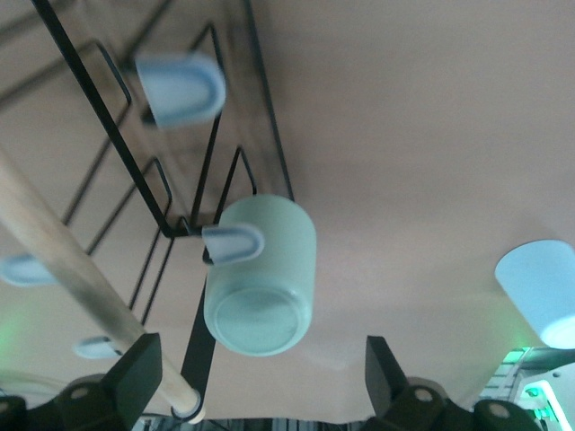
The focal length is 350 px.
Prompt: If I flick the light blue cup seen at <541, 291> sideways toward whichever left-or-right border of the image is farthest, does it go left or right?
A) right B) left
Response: B

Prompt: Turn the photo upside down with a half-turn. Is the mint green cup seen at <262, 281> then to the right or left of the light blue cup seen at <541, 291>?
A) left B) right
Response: B

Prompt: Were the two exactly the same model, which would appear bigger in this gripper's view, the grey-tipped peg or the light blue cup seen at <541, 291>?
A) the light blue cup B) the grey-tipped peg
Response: B

